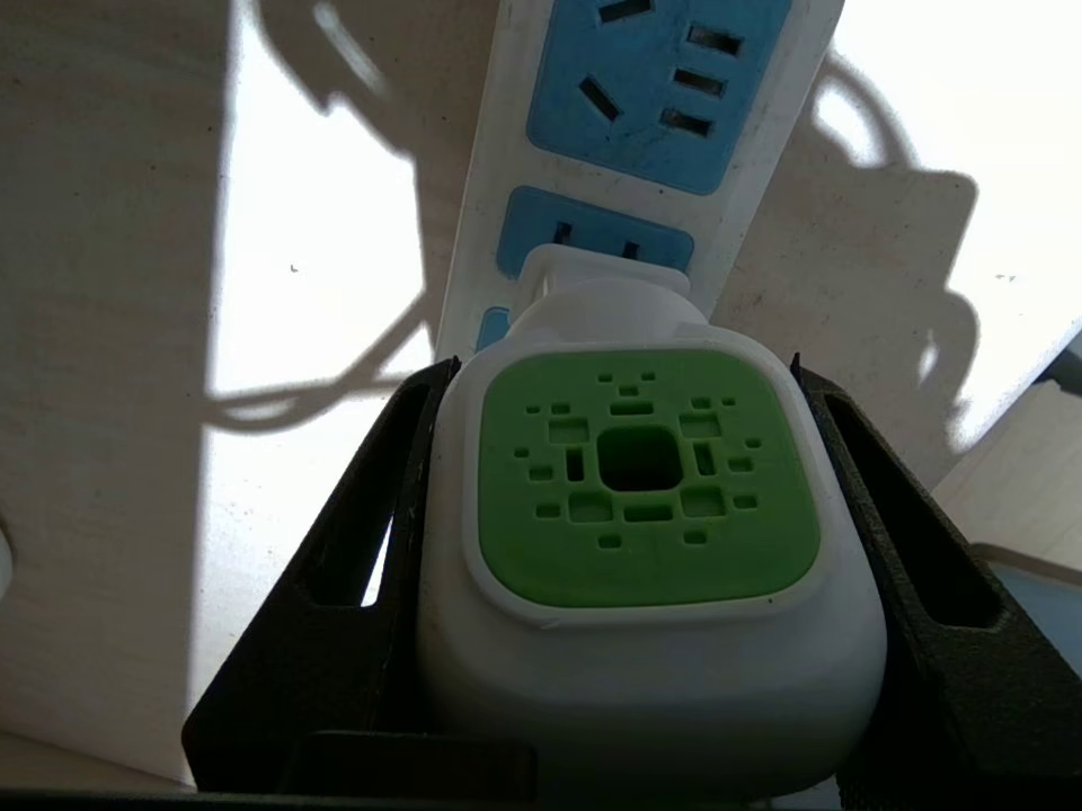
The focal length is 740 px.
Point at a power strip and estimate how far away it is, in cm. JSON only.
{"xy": [646, 91], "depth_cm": 12.8}
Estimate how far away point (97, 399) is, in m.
0.223
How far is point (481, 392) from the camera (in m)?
0.091
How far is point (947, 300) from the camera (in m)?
0.180
